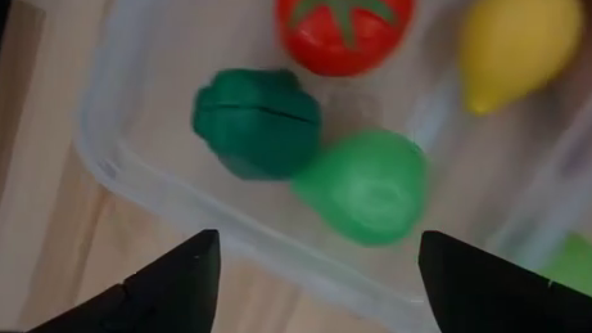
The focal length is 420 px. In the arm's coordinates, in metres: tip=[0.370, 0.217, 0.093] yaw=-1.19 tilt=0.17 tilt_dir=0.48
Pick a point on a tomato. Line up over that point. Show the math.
Tomato: at (347, 3)
Going straight down, the gripper lands at: (311, 201)
Offset right in the image ≈ 0.011 m
Offset up in the image ≈ 0.073 m
Image right, in the arm's axes = (cos(yaw), sin(yaw)) = (cos(-1.19), sin(-1.19)) = (0.372, -0.928)
Image up, in the arm's axes = (-sin(yaw), cos(yaw)) = (0.928, 0.372)
Move = offset right × image right + offset up × image up = 0.011 × (0.372, -0.928) + 0.073 × (0.928, 0.372) = (0.072, 0.017) m
Goal = tip + move = (0.370, 0.217) + (0.072, 0.017) = (0.442, 0.234) m
Length of the move = √(0.072² + 0.017²) = 0.074 m
Lined up before moving (within 0.02 m)? 0.074 ≥ 0.02, so no
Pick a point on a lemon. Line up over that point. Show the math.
Lemon: at (520, 32)
Going straight down, the gripper lands at: (311, 201)
Offset right in the image ≈ 0.078 m
Offset up in the image ≈ 0.065 m
Image right, in the arm's axes = (cos(yaw), sin(yaw)) = (cos(-1.19), sin(-1.19)) = (0.372, -0.928)
Image up, in the arm's axes = (-sin(yaw), cos(yaw)) = (0.928, 0.372)
Move = offset right × image right + offset up × image up = 0.078 × (0.372, -0.928) + 0.065 × (0.928, 0.372) = (0.089, -0.048) m
Goal = tip + move = (0.370, 0.217) + (0.089, -0.048) = (0.459, 0.169) m
Length of the move = √(0.089² + (-0.048)²) = 0.101 m
Lined up before moving (within 0.02 m)? 0.101 ≥ 0.02, so no
